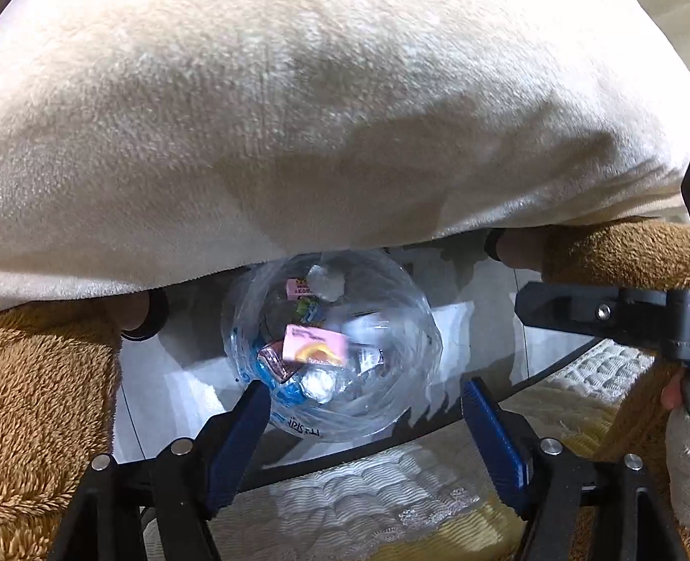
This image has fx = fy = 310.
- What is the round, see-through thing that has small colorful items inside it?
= A clear plastic bag
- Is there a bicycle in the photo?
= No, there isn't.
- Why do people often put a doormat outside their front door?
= People use a doormat so that shoes can be wiped clean before dirt is carried indoors.
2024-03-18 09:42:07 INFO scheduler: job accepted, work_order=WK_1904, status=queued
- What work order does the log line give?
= WK_1904
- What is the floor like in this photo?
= It is a smooth grey floor with thin dark lines between its tiles or panels.
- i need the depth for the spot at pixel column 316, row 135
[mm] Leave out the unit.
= 84
